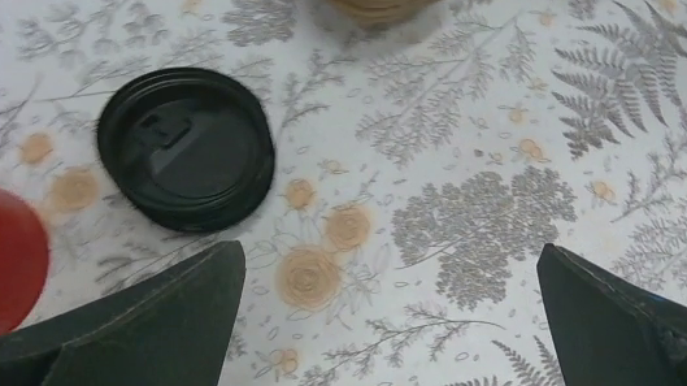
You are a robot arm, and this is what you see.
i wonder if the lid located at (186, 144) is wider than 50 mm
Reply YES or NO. YES
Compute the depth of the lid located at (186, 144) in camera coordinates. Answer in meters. 0.297
